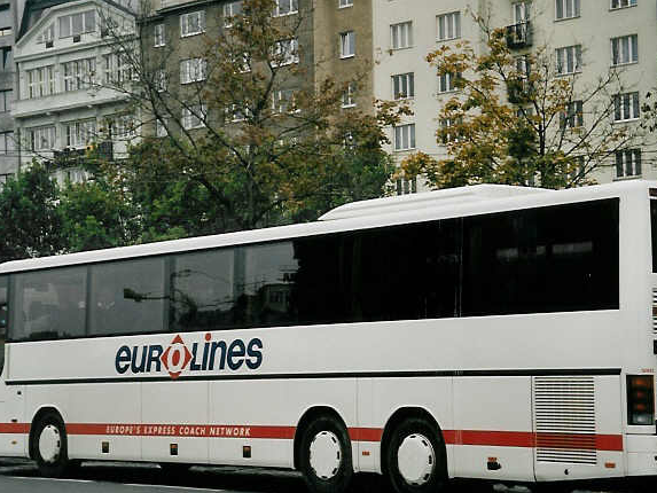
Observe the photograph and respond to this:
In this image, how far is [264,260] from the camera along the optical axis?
1573 cm

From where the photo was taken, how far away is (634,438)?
39.9ft

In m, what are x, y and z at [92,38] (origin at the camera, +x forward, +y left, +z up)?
(17.60, 2.79, 2.46)

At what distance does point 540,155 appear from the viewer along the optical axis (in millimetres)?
15104

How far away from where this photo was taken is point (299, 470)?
15.5m

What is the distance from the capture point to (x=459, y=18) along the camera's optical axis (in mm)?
15228

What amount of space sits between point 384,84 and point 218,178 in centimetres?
265

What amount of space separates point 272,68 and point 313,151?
1.27 meters

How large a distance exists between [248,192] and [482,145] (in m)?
3.02

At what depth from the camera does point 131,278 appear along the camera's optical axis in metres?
17.2

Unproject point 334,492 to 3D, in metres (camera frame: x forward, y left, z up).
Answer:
(15.02, -0.06, -2.50)

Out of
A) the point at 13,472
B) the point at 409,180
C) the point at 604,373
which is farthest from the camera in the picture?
the point at 13,472

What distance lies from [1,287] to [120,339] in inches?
102

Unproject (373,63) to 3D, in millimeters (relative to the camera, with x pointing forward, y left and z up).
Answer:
(15948, -484, 1978)

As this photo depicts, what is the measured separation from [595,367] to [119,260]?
6.93 metres

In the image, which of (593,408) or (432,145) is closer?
(593,408)

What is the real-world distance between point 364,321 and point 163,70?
4.98 meters

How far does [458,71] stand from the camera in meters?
15.3

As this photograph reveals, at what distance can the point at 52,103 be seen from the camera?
17572 millimetres

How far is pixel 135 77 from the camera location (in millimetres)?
17669

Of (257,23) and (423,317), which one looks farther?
(257,23)

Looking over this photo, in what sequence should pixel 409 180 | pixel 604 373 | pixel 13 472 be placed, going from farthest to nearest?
pixel 13 472, pixel 409 180, pixel 604 373

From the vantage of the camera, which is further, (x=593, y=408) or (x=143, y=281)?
(x=143, y=281)
